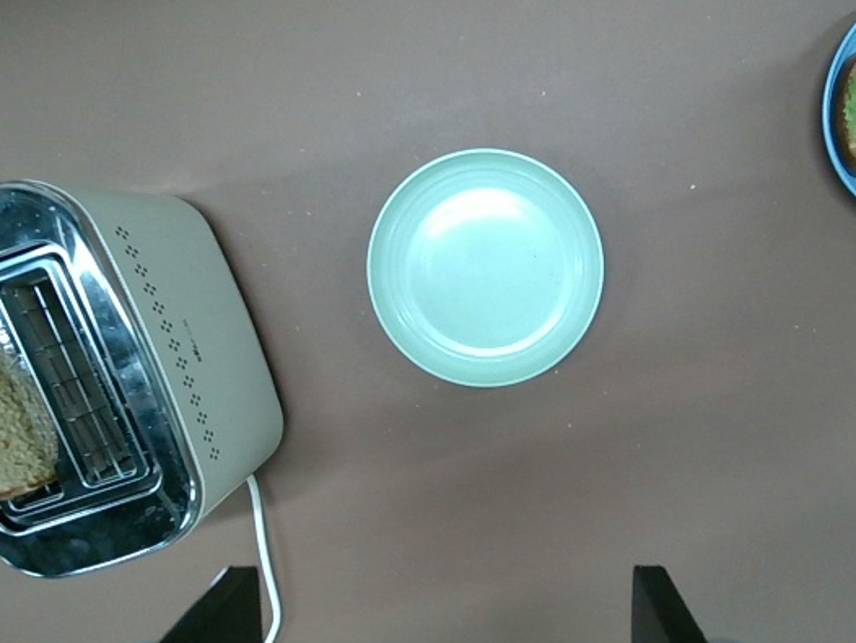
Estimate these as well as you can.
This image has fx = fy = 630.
> Looking at a transparency of this image from its reverse side, is the toaster to the left or right?
Right
> Suppose a robot must pull the toaster, not push it, so it lines up with the image centre. Which side of the toaster should the gripper hold, right or left?
Right
